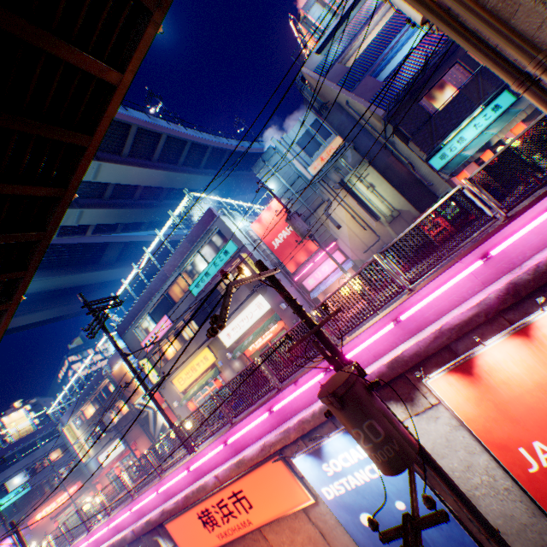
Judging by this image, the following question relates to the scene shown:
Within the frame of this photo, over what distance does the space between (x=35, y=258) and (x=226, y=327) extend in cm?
1442

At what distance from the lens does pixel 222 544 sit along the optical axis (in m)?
9.62

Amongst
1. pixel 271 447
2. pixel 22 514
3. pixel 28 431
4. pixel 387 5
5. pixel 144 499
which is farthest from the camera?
pixel 28 431

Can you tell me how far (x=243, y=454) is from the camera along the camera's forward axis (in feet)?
28.7

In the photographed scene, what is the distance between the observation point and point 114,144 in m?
24.9

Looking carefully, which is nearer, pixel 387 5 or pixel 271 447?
pixel 271 447

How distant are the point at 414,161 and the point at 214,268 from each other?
15.4 metres

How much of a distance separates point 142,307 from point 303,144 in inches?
768

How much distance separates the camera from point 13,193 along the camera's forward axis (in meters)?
6.77

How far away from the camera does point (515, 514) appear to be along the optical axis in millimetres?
6121

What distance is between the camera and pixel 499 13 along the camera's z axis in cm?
385

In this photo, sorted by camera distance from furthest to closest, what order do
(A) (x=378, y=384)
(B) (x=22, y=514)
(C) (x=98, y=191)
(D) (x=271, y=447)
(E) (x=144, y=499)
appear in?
(B) (x=22, y=514) → (C) (x=98, y=191) → (E) (x=144, y=499) → (D) (x=271, y=447) → (A) (x=378, y=384)

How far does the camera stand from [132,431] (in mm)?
32625

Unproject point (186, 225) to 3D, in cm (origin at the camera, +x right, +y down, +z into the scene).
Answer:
(-1398, -778, 4406)

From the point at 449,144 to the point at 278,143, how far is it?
34.9 feet

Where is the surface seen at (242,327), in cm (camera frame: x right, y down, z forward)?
(-243, 423, 2131)

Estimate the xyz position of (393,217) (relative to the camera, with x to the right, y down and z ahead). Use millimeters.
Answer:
(7725, -3601, 17594)

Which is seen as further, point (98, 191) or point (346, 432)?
point (98, 191)

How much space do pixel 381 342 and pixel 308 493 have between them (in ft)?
16.6

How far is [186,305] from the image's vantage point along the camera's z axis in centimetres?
2302

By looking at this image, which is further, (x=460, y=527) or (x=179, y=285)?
(x=179, y=285)

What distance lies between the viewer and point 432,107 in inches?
595

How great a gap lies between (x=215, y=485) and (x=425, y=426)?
715 centimetres
